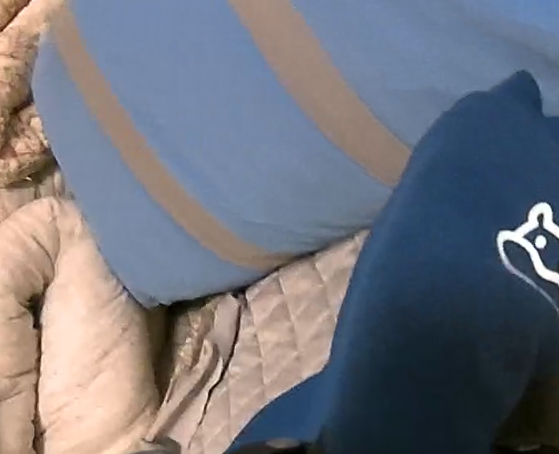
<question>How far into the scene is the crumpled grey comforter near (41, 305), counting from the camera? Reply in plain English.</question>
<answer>I'd estimate 63.2 centimetres.</answer>
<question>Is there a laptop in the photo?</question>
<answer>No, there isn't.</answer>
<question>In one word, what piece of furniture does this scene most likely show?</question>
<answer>Bed</answer>
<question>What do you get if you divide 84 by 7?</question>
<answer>Dividing 84 by 7 gives 12.</answer>
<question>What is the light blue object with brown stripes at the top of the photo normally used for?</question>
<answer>Resting your head on</answer>
